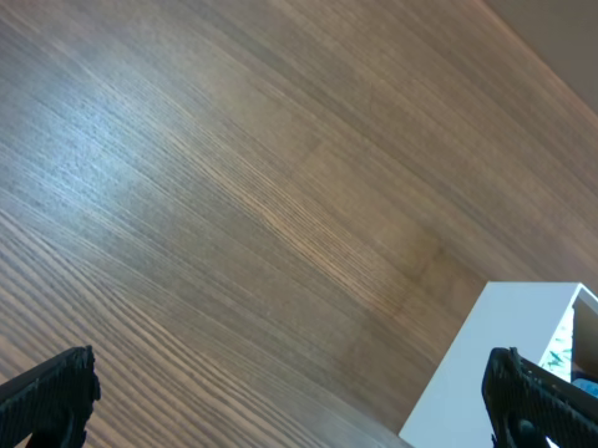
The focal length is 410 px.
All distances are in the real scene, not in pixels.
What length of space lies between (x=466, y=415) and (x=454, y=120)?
0.295 metres

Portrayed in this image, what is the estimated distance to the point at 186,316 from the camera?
13.19 inches

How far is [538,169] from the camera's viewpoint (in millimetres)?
471

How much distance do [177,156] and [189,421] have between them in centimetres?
22.2

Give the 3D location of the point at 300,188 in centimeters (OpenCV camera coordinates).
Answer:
(0.1, -3.3, 38.1)

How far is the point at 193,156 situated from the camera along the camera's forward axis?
0.355 metres

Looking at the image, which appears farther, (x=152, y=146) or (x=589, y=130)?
(x=589, y=130)

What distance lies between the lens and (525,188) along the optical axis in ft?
1.513

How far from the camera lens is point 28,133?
31.9 centimetres

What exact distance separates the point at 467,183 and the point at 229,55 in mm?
279

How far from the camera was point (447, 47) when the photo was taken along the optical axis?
45.6 centimetres

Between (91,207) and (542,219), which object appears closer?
(91,207)

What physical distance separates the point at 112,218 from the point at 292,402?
0.219 metres

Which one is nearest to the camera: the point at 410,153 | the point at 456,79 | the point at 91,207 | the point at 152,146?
the point at 91,207

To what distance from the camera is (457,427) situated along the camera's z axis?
1.095ft

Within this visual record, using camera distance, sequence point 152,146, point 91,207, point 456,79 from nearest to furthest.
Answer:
1. point 91,207
2. point 152,146
3. point 456,79

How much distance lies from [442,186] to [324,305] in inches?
7.13

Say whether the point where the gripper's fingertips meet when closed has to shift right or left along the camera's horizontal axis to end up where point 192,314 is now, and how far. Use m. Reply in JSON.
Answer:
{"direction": "left", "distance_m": 0.087}

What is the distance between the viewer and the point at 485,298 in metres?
0.416

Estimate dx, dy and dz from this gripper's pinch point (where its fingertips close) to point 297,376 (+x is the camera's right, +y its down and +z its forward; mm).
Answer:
(1, 101, 261)

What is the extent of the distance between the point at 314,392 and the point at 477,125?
334mm

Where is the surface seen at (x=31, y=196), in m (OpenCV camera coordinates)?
(-0.211, -0.022, 0.314)

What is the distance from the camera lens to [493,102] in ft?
1.525

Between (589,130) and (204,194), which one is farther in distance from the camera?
(589,130)

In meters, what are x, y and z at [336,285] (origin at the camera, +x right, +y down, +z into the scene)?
(0.035, 0.058, 0.378)

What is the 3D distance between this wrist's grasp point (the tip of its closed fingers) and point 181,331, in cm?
26.2

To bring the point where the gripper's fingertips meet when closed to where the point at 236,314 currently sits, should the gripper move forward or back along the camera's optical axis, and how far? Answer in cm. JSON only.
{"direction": "forward", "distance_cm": 25.3}
